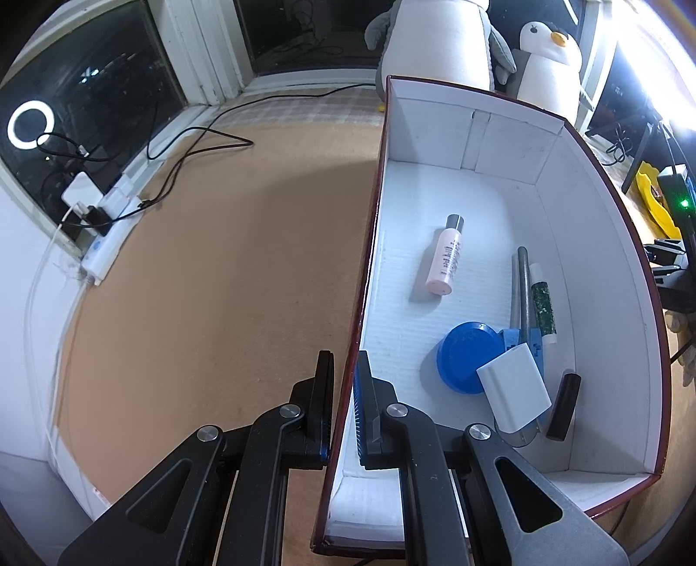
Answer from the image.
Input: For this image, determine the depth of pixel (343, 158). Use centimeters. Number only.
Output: 27.7
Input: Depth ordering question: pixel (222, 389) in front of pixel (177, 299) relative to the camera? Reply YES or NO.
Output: YES
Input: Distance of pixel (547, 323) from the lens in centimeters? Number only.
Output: 16.1
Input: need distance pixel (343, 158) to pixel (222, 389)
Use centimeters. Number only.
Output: 26.2
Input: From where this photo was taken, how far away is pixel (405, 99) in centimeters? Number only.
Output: 19.9
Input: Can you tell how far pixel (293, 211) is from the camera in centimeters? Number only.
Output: 24.6
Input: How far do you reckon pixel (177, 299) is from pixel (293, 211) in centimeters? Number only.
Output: 13.9
